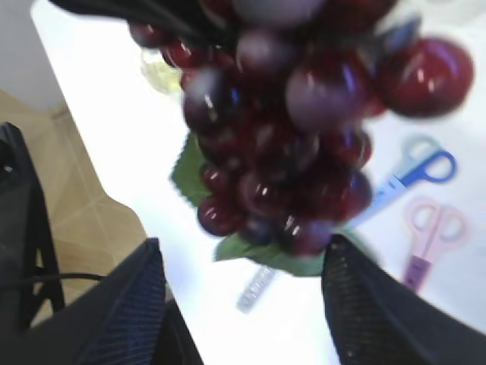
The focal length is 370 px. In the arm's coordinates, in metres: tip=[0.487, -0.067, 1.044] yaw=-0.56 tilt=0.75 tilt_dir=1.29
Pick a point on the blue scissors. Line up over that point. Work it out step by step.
Blue scissors: pixel (411, 171)
Going straight down, the gripper lands at: (303, 268)
Offset right in the image: about 0.111 m
Offset up in the image: about 0.091 m
Image right, in the arm's axes = (cos(yaw), sin(yaw)) = (cos(-0.56), sin(-0.56)) = (0.847, -0.531)
Image up, in the arm's axes = (-sin(yaw), cos(yaw)) = (0.531, 0.847)
Move = offset right * image right + offset up * image up = 0.111 * (0.847, -0.531) + 0.091 * (0.531, 0.847) = (0.142, 0.018) m
New position = tip + move = (0.487, -0.067) + (0.142, 0.018) = (0.629, -0.049) m
Length of the move = sqrt(0.142^2 + 0.018^2) = 0.143 m
Lined up before moving (within 0.02 m)? 0.143 >= 0.02, so no
